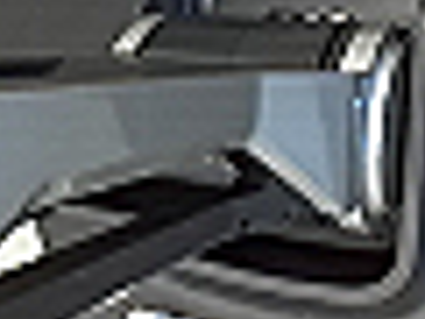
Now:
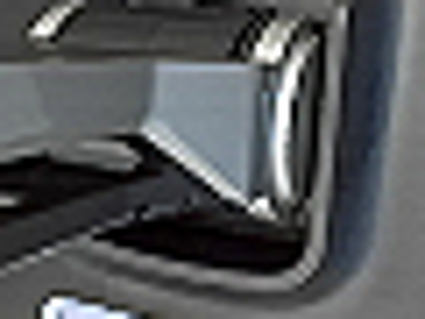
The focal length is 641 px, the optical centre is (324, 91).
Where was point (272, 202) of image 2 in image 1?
[364, 214]
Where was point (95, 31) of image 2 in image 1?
[179, 45]
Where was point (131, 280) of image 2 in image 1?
[213, 294]
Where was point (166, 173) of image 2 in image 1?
[267, 187]
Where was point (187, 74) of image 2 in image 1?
[288, 86]
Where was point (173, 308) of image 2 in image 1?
out of view
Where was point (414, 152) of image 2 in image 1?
out of view
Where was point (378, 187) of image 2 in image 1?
out of view
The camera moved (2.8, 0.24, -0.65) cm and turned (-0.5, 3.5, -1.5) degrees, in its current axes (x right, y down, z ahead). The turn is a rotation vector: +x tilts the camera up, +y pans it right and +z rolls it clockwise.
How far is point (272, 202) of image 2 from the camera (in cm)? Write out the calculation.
Match in image 1: (364, 214)
Lens distortion: small
Without the rotation = (364, 214) rotated by (0.5, -3.5, 1.5) degrees = (322, 208)
Disparity in x = 322 - 272 = 50 px
Pixels from centre = 322 - 324 = -2 px
Depth = (focal length · move right - pixels from centre · move ahead) / disparity = (641 · 2.8 - (-2) · (-0.65)) / 50 = (1794.8 - 1.3) / 50 = 1793.5 / 50 = 35.9 cm
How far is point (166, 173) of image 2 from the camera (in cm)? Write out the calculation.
Match in image 1: (267, 187)
Lens distortion: small
Without the rotation = (267, 187) rotated by (0.5, -3.5, 1.5) degrees = (225, 180)
Disparity in x = 225 - 166 = 59 px
Pixels from centre = 225 - 324 = -99 px
Depth = (focal length · move right - pixels from centre · move ahead) / disparity = (641 · 2.8 - (-99) · (-0.65)) / 59 = (1794.8 - 64.35) / 59 = 1730.45 / 59 = 29.3 cm
